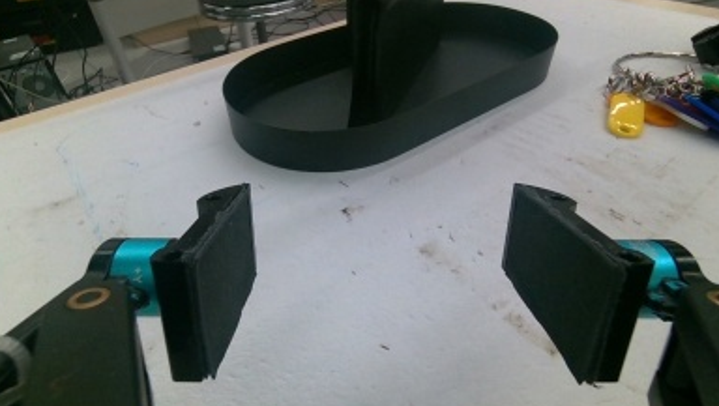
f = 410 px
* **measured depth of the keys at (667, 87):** 30 centimeters.
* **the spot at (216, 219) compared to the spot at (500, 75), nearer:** The spot at (216, 219).
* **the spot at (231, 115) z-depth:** 27 centimeters.
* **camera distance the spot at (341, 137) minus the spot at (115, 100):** -10 centimeters.
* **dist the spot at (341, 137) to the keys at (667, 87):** 24 centimeters.
